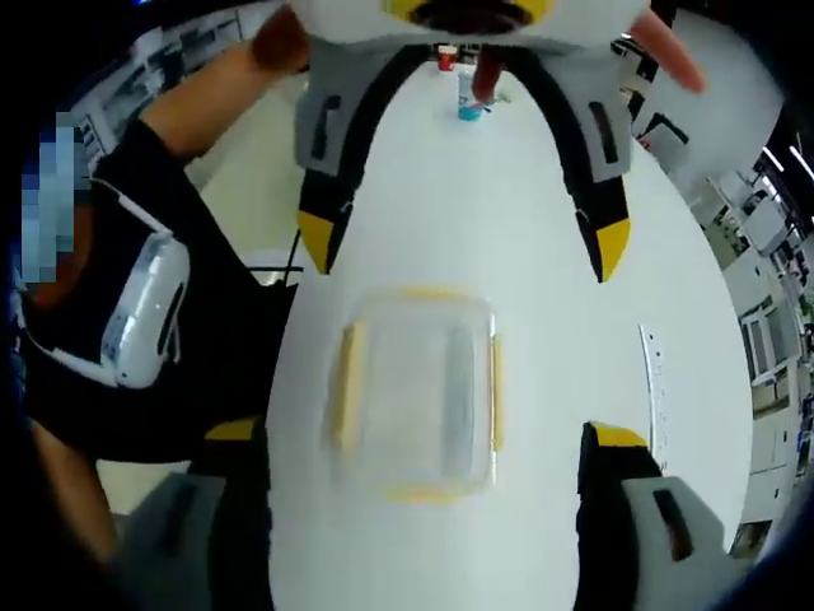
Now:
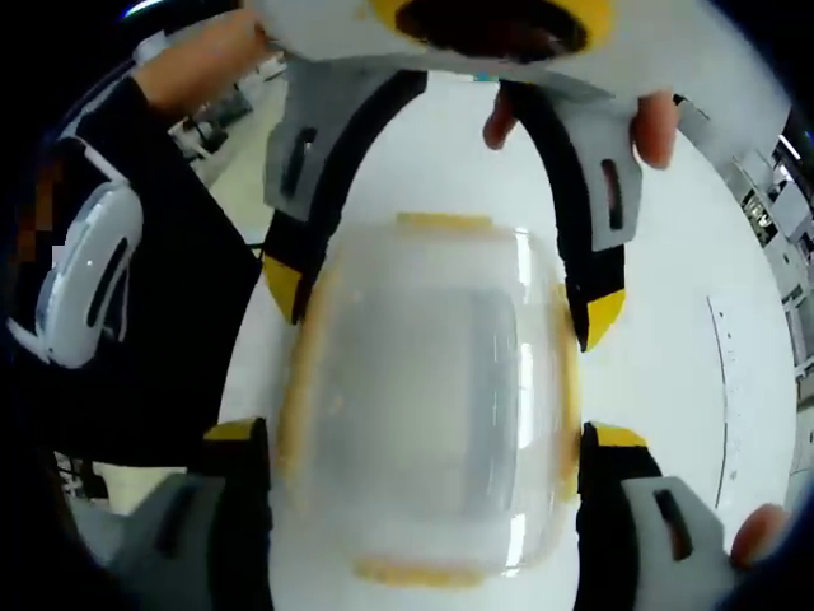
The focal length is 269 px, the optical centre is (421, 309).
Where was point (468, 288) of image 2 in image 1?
[442, 328]
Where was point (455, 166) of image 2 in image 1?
[436, 224]
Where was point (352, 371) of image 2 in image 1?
[367, 383]
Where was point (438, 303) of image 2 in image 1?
[422, 338]
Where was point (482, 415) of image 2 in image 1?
[451, 410]
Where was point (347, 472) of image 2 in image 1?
[367, 449]
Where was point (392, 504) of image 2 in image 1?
[396, 469]
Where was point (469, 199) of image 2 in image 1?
[445, 256]
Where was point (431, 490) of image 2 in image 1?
[421, 458]
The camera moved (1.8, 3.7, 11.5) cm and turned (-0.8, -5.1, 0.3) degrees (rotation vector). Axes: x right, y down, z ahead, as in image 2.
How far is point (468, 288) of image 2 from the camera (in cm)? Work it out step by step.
Match in image 1: (442, 328)
Lens distortion: small
Corrected for the turn = (442, 328) rotated by (0.8, 5.1, -0.3) degrees = (466, 324)
Shift in y = 324 - 288 = 36 px
Pixels from centre = 324 - 309 = 15 px
Depth = (focal length · move down - pixels from centre · move ahead) / shift = (269 · 3.7 - 15 · 11.5) / 36 = (995.3 - 172.5) / 36 = 822.8 / 36 = 22.9 cm
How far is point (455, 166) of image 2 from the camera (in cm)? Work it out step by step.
Match in image 1: (436, 224)
Lens distortion: too large to triangulate
Depth by eye ≈ 30.7 cm
